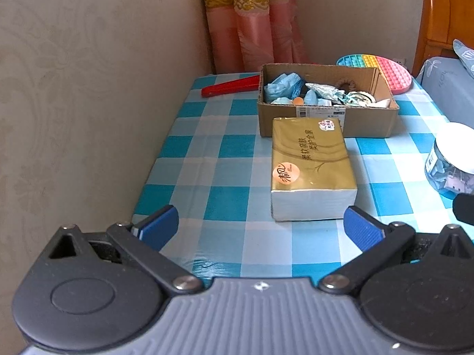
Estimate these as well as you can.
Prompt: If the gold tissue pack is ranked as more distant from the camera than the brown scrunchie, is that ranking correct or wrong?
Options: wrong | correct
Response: wrong

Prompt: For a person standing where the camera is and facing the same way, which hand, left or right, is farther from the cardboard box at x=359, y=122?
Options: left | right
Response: left

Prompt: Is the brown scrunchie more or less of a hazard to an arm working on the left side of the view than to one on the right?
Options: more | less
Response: less

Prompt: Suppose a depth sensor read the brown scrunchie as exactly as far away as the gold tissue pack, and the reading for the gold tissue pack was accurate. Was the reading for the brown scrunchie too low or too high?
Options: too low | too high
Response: too low

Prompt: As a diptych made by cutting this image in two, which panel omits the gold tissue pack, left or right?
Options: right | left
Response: left

